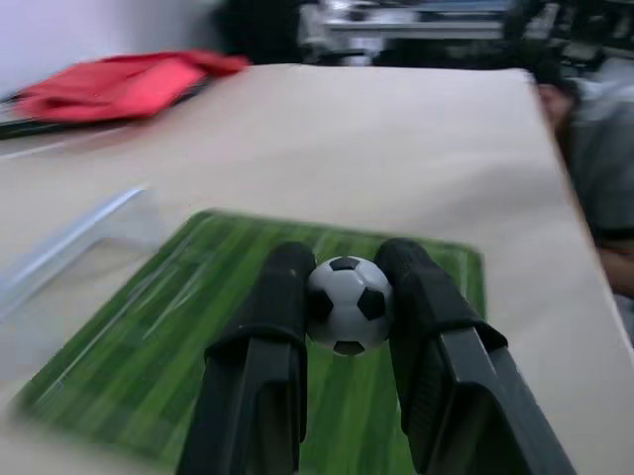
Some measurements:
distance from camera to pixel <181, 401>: 20.3cm
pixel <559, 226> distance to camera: 31.4cm
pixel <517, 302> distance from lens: 24.5cm
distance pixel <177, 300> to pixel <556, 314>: 24.4cm
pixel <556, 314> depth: 23.6cm
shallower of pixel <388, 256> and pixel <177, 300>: pixel <388, 256>
